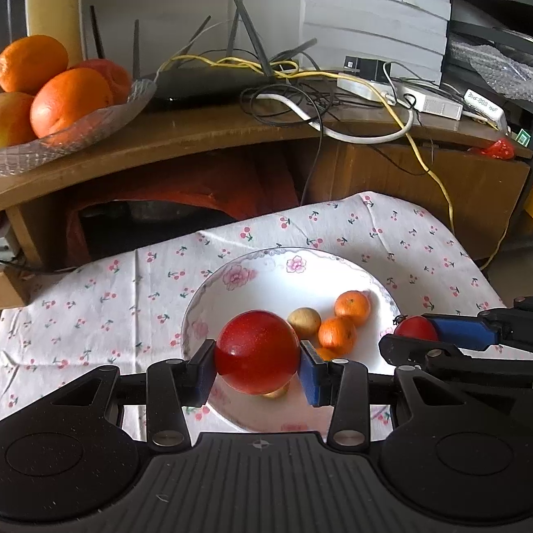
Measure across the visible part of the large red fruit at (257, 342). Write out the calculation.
Real span ≈ 4.0 cm
Endpoints: (255, 395), (259, 310)
Span in the image = √((259 − 255)² + (395 − 310)²) = 85 px
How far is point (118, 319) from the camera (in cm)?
28.1
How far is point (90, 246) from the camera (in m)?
0.36
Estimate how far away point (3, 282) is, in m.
0.25
